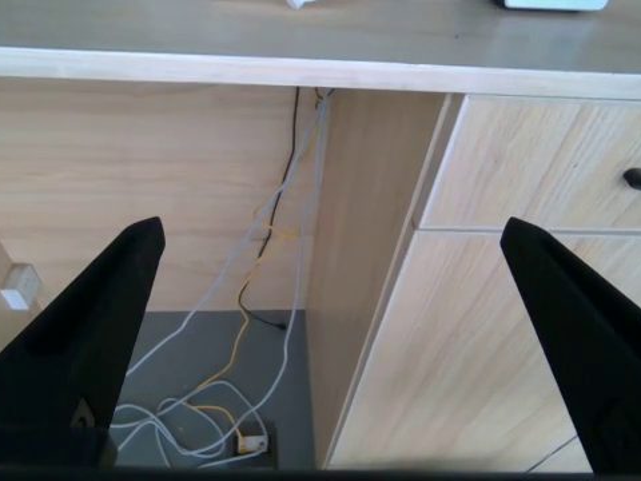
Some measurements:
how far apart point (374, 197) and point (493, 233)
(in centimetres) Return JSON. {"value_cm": 13.9}
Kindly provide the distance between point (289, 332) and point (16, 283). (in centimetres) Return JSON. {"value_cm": 67.5}
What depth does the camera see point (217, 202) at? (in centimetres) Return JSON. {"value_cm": 95.1}
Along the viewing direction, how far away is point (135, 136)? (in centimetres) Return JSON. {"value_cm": 82.4}
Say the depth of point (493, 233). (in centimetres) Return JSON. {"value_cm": 42.3}
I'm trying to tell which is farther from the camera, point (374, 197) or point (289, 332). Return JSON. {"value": "point (289, 332)"}
